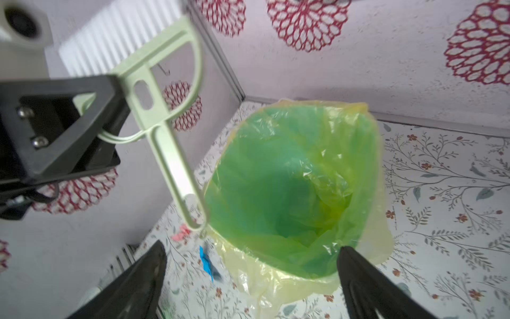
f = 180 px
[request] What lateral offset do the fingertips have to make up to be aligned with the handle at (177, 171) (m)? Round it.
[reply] left: 0.05
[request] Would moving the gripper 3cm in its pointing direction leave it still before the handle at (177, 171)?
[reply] Yes
